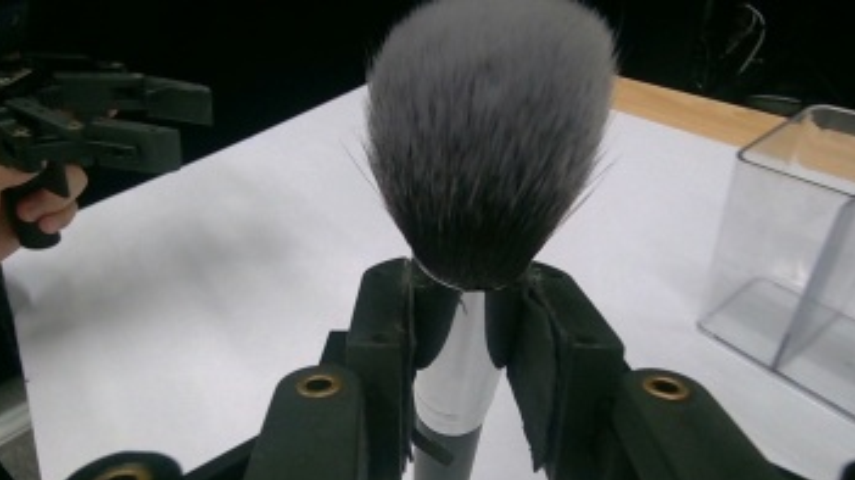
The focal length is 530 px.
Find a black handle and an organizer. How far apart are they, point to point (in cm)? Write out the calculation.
Black handle: at (35, 240), depth ≈ 32.5 cm
Organizer: at (822, 298), depth ≈ 21.2 cm
Offset in the image plane ≈ 40.2 cm
Depth offset = 32.5 - 21.2 = 11.3 cm
Distance = √(offset in the image plane² + depth offset²) = √(40.2² + 11.3²) = 41.8 cm
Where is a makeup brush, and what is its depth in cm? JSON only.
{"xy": [490, 76], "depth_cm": 6.4}
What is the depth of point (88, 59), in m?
0.319
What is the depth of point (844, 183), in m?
0.235
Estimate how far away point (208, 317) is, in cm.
35.3
